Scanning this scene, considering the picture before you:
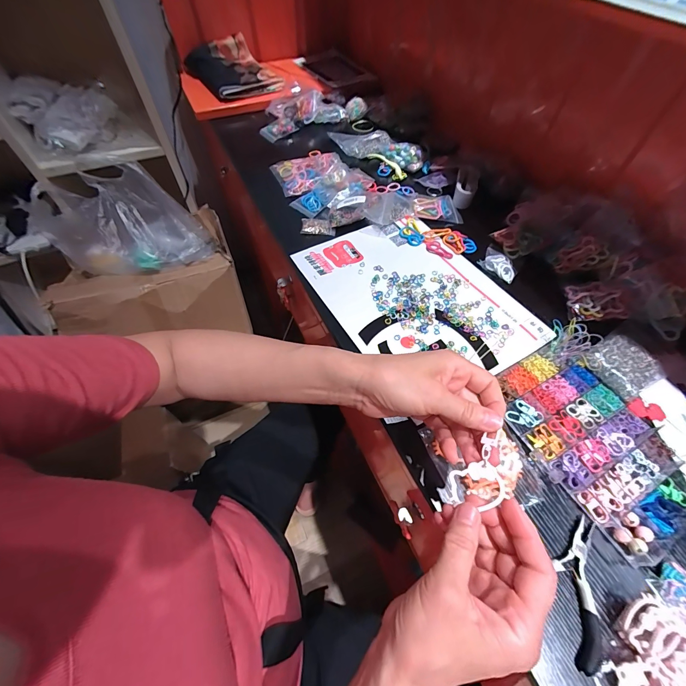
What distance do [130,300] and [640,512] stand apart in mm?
956

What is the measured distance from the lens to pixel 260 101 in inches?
31.67

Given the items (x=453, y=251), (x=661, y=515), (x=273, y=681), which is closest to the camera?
(x=661, y=515)

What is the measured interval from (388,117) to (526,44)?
0.969 ft

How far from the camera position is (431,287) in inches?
18.81

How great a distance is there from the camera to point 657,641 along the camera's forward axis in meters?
0.254

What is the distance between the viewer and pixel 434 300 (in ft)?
1.520

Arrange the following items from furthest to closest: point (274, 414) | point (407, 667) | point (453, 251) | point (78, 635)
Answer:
point (274, 414) → point (453, 251) → point (407, 667) → point (78, 635)

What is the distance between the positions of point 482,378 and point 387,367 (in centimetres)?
8.8

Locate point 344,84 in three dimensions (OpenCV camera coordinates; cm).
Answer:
(0.5, -69.6, 86.0)

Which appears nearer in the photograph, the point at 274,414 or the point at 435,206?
the point at 435,206

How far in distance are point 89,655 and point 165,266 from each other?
79.5 centimetres

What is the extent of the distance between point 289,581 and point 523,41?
1052 mm

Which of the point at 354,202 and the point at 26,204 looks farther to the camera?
the point at 26,204

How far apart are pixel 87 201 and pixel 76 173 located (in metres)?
0.065

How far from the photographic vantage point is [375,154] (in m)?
0.664

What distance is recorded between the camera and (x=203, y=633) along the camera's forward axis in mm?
227

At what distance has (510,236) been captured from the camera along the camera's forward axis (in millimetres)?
514

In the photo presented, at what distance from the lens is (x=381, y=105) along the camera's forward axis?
75.5 centimetres

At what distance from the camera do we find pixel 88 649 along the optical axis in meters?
0.170

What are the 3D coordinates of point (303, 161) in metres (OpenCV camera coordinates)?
(-0.080, -0.366, 0.642)

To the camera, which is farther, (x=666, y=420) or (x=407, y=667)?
(x=666, y=420)

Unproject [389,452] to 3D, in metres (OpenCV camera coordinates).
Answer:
(0.162, 0.379, 1.105)
